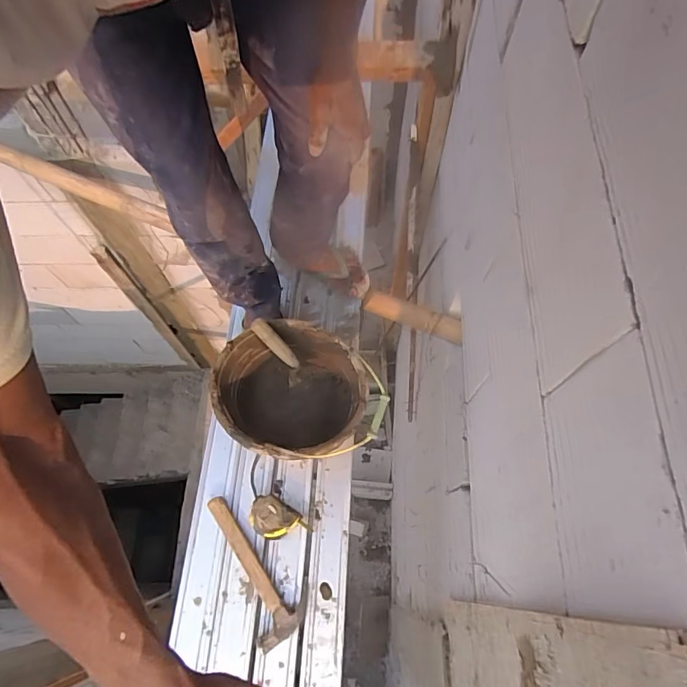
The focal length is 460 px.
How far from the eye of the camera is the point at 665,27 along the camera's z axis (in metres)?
0.361

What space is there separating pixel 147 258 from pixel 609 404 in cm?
201.0

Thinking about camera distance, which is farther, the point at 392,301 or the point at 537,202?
the point at 392,301

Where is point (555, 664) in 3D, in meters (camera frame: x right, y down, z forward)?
(0.213, 0.323, 0.461)

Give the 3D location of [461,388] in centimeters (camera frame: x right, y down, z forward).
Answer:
(26.0, 9.9, 100.6)

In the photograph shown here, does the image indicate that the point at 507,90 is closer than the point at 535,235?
No

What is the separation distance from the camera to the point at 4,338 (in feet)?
0.846

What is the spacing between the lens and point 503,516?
27.13 inches

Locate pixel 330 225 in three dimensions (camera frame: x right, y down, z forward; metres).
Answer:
(-0.030, -0.265, 1.025)

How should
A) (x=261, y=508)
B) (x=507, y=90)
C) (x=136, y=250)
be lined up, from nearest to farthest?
(x=507, y=90)
(x=261, y=508)
(x=136, y=250)

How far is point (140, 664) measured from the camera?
0.343 metres

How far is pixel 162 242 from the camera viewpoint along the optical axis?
1809 millimetres

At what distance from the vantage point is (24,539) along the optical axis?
0.961 ft

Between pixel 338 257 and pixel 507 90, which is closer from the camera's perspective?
pixel 507 90

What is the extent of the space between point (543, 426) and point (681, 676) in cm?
28.5

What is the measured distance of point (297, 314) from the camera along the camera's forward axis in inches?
46.38

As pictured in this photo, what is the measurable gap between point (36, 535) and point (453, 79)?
136.3 cm

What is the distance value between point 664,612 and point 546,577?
202mm

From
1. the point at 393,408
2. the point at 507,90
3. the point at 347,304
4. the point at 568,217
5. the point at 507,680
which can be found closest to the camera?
the point at 568,217

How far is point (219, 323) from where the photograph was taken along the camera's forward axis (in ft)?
8.372

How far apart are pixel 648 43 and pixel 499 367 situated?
1.507 ft

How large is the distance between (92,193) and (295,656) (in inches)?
50.56

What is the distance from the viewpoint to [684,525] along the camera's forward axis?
313 millimetres
